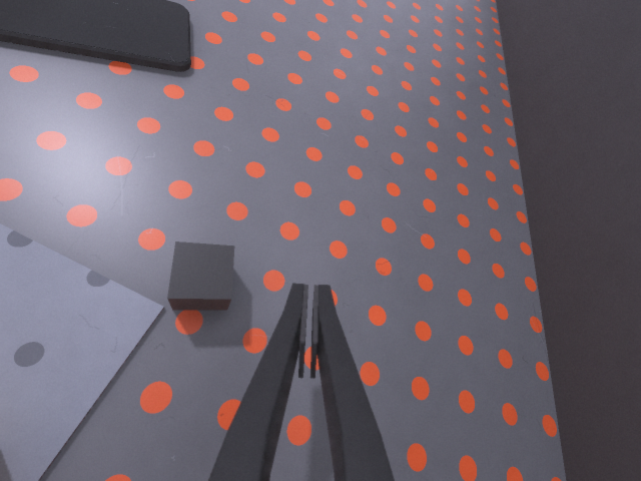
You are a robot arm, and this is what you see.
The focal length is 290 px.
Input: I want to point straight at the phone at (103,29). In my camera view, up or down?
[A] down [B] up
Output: [B] up
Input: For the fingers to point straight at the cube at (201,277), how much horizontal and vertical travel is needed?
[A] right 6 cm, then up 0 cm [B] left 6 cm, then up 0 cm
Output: [B] left 6 cm, then up 0 cm
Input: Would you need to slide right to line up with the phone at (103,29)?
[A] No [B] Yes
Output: [A] No
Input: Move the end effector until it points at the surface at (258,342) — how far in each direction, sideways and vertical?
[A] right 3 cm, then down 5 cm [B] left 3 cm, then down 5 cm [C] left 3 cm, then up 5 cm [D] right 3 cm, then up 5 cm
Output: [B] left 3 cm, then down 5 cm
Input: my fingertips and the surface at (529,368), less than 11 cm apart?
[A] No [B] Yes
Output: [A] No
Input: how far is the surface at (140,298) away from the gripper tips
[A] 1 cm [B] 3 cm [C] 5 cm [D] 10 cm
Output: [D] 10 cm
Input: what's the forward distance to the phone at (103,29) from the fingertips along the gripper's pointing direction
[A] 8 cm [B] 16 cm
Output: [B] 16 cm
